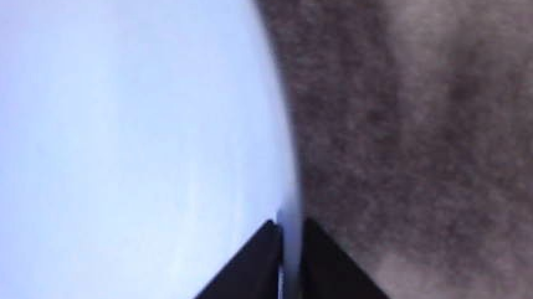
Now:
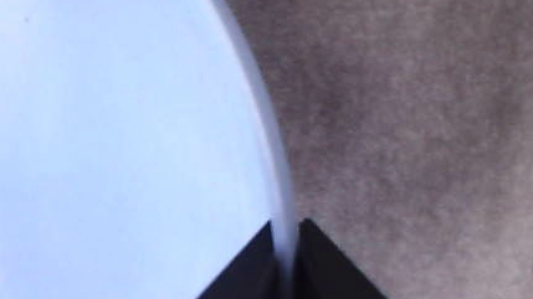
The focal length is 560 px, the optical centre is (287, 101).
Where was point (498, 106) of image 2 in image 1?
out of view
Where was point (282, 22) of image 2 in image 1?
out of view
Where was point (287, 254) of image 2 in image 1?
on the gripper
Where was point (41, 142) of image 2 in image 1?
out of view
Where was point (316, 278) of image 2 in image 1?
on the gripper
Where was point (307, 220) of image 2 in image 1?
on the gripper
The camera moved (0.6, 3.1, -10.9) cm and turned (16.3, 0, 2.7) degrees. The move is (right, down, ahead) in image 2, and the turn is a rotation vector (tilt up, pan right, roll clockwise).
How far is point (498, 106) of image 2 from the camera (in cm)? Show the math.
In image 1: out of view, so can't triangulate
Estimated depth ≈ 19.2 cm
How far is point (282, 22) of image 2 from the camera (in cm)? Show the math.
In image 1: out of view, so can't triangulate
Estimated depth ≈ 23.8 cm
